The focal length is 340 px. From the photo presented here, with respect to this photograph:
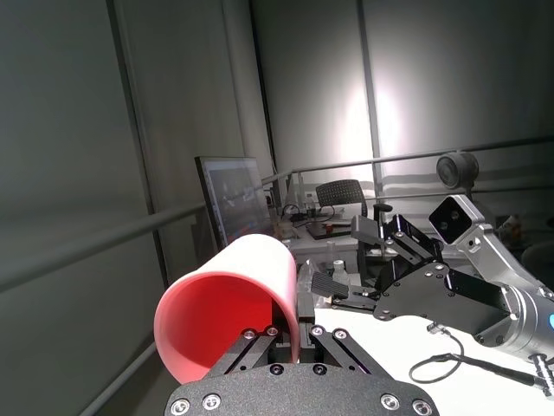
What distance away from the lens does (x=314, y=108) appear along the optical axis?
10.433 ft

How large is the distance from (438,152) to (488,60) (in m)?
0.782

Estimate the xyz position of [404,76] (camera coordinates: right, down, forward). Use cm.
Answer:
(110.4, -110.5, 285.3)

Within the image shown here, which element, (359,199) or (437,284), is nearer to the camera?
(437,284)

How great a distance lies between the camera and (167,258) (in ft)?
4.893

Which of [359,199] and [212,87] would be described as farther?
[359,199]

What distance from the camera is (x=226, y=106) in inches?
94.32

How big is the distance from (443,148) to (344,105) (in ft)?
3.058

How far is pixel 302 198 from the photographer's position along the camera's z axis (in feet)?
11.146

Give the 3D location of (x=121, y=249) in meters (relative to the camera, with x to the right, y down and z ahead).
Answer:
(-0.539, 0.147, 1.195)

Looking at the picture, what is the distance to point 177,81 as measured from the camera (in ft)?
5.657

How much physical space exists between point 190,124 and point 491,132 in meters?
2.412

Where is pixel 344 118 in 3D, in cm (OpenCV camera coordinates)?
(64.2, -81.8, 311.2)

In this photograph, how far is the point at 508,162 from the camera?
9.014ft

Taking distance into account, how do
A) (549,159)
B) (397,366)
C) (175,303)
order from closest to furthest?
(175,303) → (397,366) → (549,159)

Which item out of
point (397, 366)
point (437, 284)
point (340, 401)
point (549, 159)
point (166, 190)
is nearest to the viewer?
point (340, 401)

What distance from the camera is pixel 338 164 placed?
10.497ft

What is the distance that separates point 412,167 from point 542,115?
1.004 m

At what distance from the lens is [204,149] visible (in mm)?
1968

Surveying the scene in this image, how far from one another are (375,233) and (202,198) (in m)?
1.685

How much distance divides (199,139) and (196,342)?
5.959 ft

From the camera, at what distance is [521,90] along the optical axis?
2.605 meters

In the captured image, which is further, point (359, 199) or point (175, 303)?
point (359, 199)
